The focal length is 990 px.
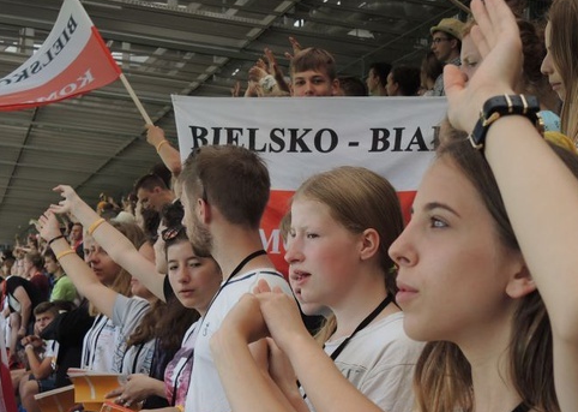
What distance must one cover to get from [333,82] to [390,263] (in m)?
3.12

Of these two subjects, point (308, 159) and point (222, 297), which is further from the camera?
point (308, 159)

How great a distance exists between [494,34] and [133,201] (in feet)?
29.3

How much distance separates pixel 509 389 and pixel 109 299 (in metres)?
3.83

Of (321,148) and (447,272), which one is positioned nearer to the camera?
(447,272)

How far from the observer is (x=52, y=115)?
55.8ft

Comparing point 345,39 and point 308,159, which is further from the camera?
point 345,39

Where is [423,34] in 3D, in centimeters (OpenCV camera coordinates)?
(149, -189, 1099)

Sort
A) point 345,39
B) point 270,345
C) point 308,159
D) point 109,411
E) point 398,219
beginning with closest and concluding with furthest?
point 270,345, point 398,219, point 109,411, point 308,159, point 345,39

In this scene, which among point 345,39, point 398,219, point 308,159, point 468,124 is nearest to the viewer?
point 468,124

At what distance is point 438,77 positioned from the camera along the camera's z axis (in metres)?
6.48

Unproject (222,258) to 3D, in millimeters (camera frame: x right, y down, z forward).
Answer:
(-210, 167, 3143)

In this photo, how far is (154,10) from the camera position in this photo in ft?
35.6

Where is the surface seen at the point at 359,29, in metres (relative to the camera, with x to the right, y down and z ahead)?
(0.78, -1.95, 11.04)

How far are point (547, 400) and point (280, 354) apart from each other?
29.4 inches

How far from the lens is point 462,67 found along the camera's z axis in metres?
3.94

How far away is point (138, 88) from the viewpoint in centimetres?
1442

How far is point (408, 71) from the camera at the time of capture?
23.4ft

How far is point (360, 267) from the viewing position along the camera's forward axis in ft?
8.44

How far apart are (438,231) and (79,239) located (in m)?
10.5

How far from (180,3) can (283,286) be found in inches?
328

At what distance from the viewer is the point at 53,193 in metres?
27.8

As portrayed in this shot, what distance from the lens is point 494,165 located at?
1.18 meters
